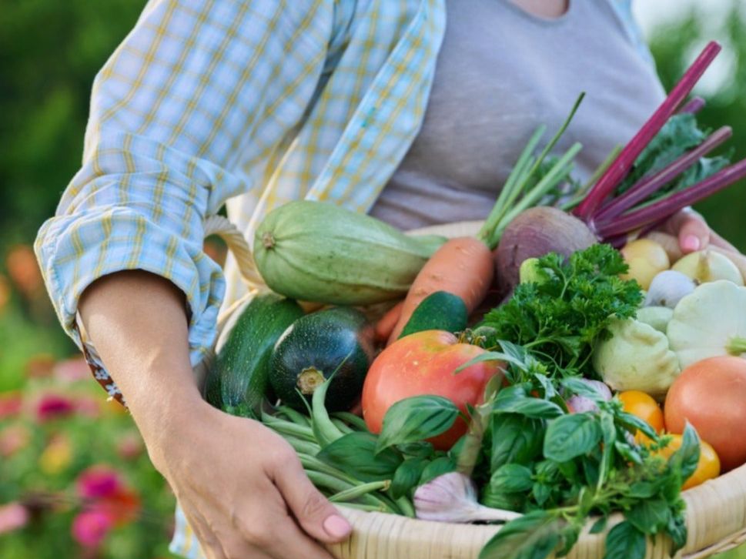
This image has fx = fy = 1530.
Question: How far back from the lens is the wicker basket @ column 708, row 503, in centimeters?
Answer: Approximately 98.8cm.

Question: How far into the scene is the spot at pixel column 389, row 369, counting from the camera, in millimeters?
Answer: I'd say 1073mm.

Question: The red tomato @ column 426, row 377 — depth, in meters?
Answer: Its depth is about 1.053m.

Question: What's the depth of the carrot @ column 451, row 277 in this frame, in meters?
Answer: It's 1.177m away.

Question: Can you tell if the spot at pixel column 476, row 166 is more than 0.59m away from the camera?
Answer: Yes

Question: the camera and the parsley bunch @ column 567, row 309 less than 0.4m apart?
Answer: No

